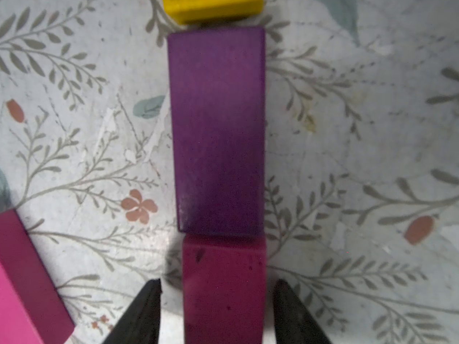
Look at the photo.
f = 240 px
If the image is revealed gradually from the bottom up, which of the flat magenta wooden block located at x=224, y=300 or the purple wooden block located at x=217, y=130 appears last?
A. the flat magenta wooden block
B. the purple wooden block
B
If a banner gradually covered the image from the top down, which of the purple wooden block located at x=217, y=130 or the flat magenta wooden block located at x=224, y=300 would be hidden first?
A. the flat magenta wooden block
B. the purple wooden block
B
